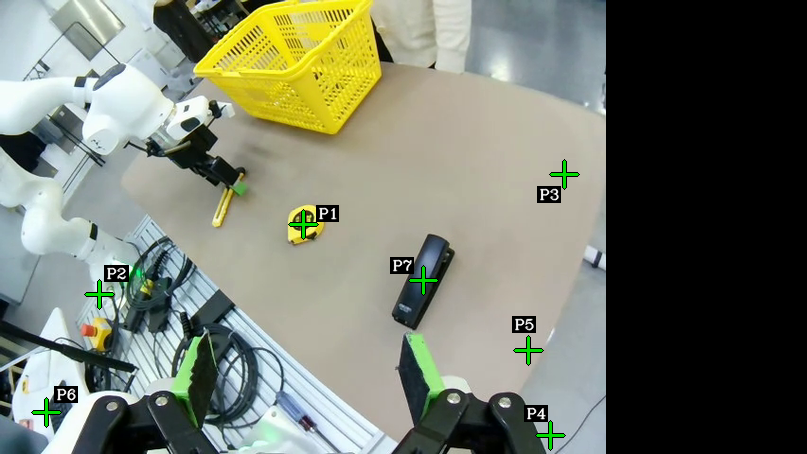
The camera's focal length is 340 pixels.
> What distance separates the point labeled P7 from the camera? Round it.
0.39 m
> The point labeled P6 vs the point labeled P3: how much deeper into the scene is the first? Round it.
0.41 m
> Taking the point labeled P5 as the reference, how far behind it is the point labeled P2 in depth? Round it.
0.61 m
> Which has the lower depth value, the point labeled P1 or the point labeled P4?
the point labeled P1
